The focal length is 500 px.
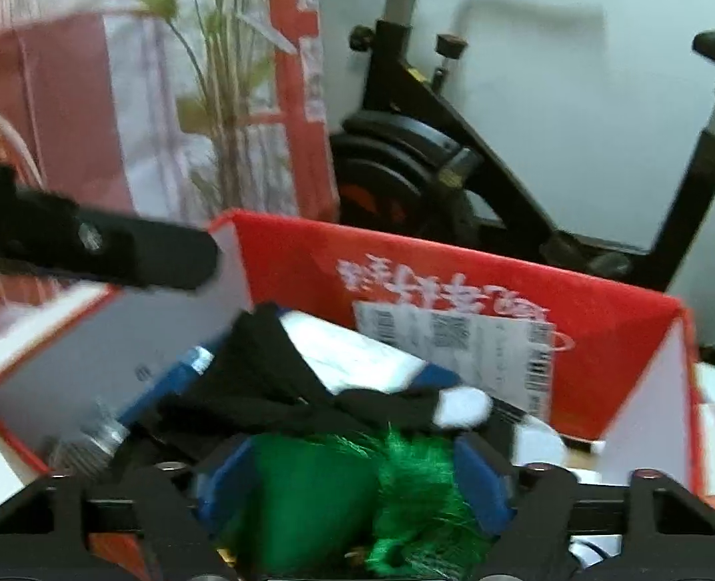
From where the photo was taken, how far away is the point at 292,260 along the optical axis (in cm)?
34.2

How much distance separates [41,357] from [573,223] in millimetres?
1072

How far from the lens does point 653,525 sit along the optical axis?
0.067 meters

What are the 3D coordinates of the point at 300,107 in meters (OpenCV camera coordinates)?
(-0.093, -0.301, 0.779)

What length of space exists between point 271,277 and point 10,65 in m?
0.372

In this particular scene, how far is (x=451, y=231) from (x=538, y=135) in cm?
34.2

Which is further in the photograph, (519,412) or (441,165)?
(441,165)

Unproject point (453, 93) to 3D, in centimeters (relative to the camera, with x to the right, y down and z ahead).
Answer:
(21.9, -45.8, 107.4)

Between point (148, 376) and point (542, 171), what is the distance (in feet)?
3.215

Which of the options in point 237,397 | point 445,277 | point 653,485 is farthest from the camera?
point 445,277

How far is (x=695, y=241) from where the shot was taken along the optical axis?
91.0 cm

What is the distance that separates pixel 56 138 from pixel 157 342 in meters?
0.331

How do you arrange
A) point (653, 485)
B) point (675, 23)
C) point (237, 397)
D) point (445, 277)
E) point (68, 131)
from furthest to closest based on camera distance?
point (675, 23), point (68, 131), point (445, 277), point (237, 397), point (653, 485)

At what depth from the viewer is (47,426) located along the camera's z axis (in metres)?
0.226

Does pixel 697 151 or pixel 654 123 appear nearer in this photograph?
pixel 697 151

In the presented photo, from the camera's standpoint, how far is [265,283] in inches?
14.30

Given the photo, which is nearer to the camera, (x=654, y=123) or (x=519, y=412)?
(x=519, y=412)

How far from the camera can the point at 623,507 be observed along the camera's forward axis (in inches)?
3.16

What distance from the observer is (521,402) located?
300mm

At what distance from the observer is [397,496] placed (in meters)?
0.176

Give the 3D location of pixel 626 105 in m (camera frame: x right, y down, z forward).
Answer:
(0.554, -0.393, 0.874)

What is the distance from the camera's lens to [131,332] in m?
0.281

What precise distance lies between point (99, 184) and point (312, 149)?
1.285 feet
